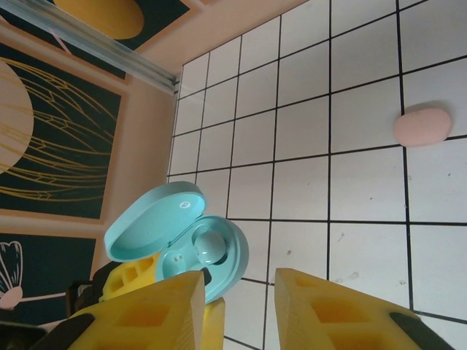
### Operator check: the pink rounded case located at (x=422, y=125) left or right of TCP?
right

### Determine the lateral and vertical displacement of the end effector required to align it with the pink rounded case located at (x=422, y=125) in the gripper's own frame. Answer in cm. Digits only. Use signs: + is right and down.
[22.0, 2.3]

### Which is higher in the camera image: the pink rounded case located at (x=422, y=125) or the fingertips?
the pink rounded case located at (x=422, y=125)

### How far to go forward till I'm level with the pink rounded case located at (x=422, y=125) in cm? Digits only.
26.3

